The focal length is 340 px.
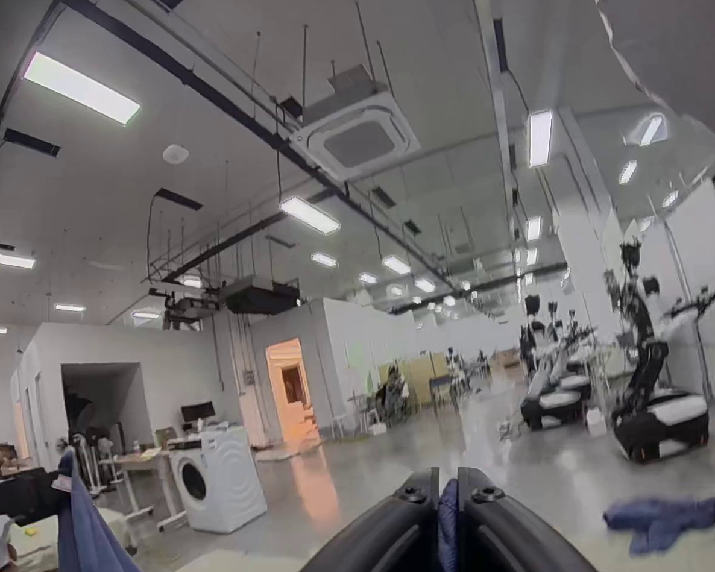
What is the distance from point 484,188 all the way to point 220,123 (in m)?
5.916

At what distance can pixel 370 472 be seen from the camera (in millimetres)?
3721

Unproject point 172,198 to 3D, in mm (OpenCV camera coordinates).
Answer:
(-3946, -1887, 6586)

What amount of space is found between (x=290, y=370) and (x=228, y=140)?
5.252 meters

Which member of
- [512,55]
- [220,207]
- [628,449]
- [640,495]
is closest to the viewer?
[640,495]

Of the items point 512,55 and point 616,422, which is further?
point 512,55

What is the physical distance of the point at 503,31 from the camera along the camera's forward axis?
3890 mm

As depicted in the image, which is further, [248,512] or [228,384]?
[228,384]

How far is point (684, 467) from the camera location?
1180mm

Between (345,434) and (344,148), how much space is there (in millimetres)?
5751

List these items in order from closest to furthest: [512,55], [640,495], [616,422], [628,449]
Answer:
[640,495] < [628,449] < [616,422] < [512,55]

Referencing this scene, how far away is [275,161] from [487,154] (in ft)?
14.427

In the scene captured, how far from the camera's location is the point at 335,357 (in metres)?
7.467

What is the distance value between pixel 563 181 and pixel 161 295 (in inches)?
343.76

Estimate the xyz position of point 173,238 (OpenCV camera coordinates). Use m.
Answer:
(-4.700, -1.272, 8.063)

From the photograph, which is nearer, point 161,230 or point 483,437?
point 483,437

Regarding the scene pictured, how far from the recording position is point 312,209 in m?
4.879

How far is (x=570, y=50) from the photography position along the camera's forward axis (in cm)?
401.0

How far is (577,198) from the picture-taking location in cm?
536.3

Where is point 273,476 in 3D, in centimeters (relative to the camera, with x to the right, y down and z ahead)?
(-137.6, 270.4, 450.4)

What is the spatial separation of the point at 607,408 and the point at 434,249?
6.856m

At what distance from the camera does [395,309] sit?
8.402 m

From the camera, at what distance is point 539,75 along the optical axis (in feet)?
15.431
